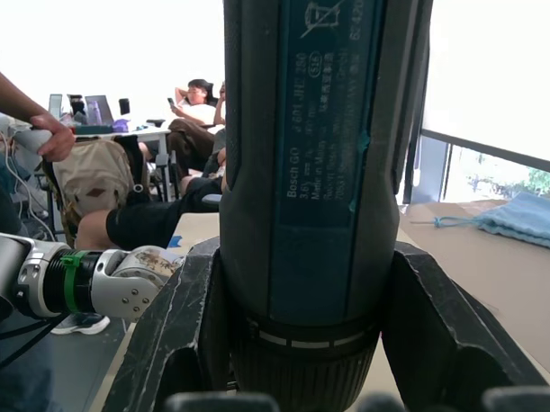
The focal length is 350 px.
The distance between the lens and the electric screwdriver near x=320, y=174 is 60 millimetres.
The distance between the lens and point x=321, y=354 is 74 millimetres.
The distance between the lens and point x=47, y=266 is 316 millimetres.
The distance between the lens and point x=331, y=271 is 66 millimetres.
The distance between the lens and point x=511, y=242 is 610 millimetres.
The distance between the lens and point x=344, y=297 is 69 millimetres.
